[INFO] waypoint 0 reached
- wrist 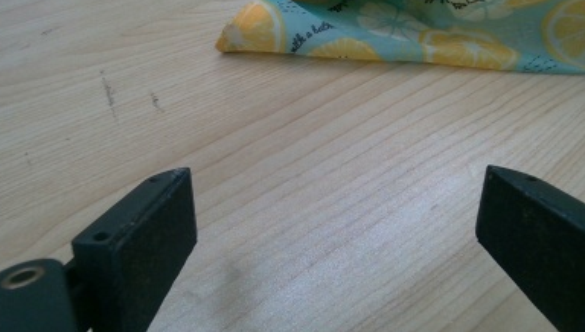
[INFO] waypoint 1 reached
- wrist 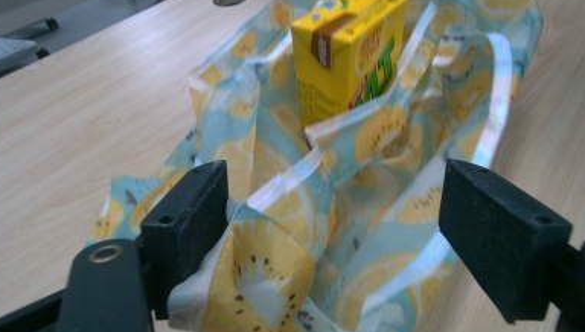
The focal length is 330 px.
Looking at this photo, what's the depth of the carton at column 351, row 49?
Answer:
17.2 cm
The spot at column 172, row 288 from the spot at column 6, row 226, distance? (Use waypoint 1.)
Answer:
25.7 cm
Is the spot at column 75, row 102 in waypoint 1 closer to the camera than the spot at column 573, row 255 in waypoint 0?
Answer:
no
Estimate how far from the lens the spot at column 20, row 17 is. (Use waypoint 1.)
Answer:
109.2 cm
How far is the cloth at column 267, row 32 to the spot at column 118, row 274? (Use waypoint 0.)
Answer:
13.9 cm
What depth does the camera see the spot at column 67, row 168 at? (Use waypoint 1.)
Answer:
28.0 cm
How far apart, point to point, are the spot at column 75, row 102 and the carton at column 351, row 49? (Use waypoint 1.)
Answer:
30.2 cm
